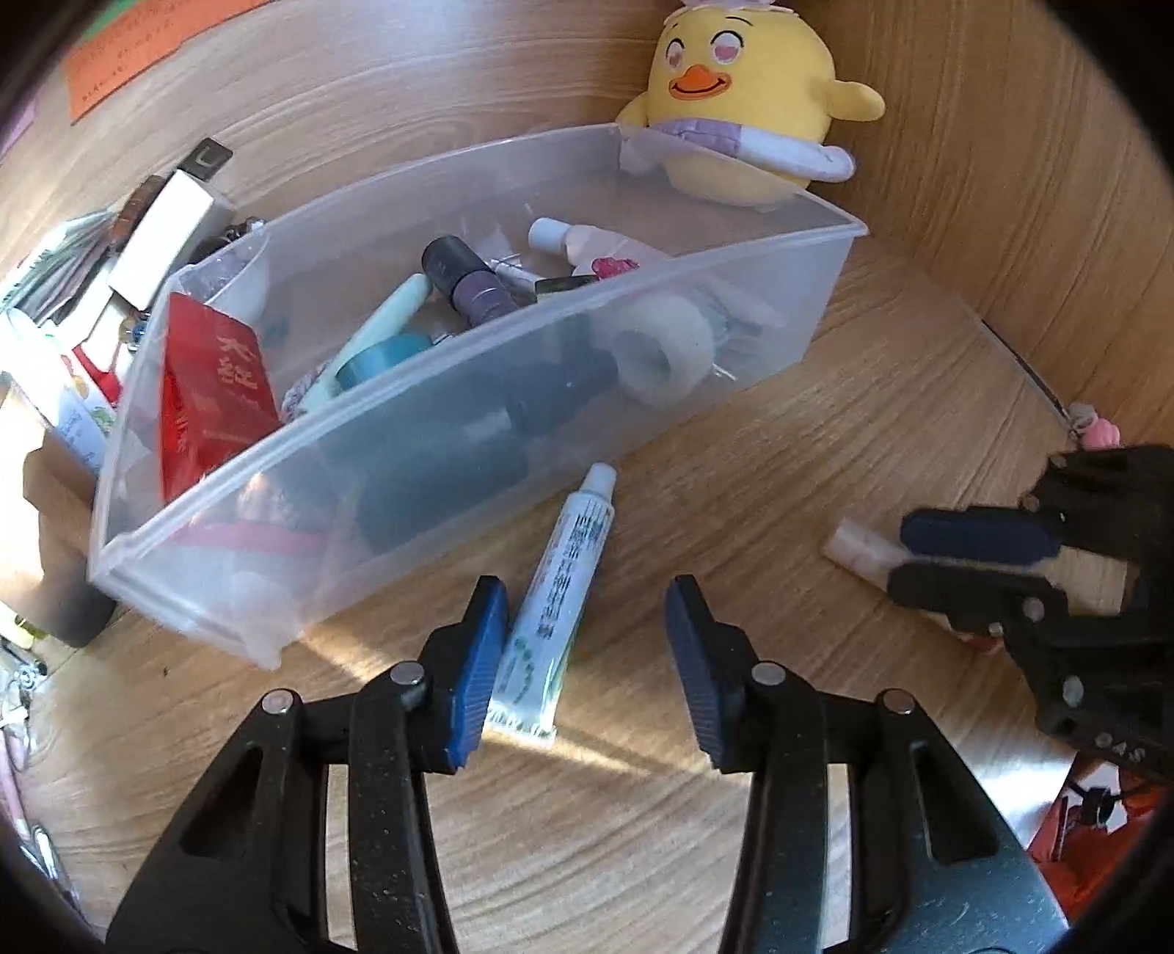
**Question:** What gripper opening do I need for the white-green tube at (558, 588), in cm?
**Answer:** About 1.6 centimeters across.

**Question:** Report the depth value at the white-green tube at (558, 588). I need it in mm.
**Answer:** Depth: 121 millimeters.

